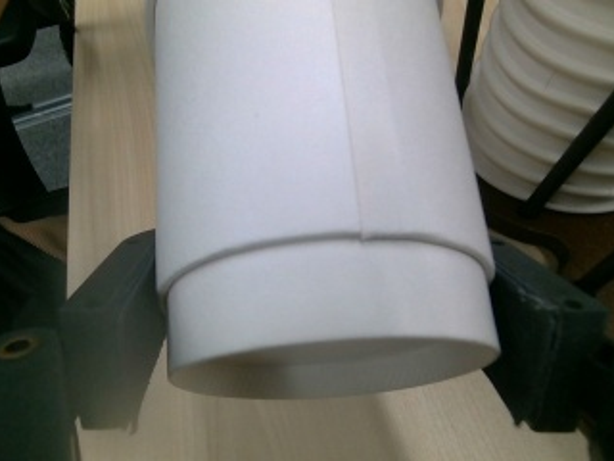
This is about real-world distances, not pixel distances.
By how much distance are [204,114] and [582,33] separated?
0.121 metres

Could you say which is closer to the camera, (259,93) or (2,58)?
(259,93)

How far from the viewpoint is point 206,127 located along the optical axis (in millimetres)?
62

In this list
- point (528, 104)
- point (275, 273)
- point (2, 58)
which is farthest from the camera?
point (2, 58)

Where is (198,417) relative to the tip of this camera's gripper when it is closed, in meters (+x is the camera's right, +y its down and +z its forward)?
(-0.043, 0.069, 0.051)

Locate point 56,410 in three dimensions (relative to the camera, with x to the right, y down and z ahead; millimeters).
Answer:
(-30, 22, 47)

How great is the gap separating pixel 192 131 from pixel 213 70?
0.010 metres

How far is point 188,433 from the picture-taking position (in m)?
0.161

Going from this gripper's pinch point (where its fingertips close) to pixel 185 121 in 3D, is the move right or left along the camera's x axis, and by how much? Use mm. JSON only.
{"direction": "left", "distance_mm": 19}

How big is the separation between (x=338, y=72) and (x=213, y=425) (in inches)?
5.82

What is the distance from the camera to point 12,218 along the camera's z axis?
1.150 ft

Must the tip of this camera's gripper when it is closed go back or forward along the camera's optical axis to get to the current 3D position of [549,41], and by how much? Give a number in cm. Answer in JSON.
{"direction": "forward", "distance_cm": 2.4}

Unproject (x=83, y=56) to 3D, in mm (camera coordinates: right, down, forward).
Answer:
(-164, -128, 292)

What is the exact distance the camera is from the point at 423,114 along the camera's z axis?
0.215ft

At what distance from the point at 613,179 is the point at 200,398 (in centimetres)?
18.0

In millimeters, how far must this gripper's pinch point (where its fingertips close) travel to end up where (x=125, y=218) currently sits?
141

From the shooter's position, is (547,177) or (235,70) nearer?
(235,70)

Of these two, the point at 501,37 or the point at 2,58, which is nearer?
the point at 501,37

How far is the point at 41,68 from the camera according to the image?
107.8cm

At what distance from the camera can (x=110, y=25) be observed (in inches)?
12.09

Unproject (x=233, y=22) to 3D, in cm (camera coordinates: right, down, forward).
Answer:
(-1.2, -3.3, 6.6)

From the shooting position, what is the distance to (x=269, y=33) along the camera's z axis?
0.207 ft

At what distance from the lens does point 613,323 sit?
0.163 meters

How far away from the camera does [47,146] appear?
939 mm

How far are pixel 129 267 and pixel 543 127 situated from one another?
0.151 meters

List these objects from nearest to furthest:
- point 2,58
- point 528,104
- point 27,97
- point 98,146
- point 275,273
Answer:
point 275,273, point 528,104, point 98,146, point 2,58, point 27,97

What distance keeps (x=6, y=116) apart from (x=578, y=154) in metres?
0.446
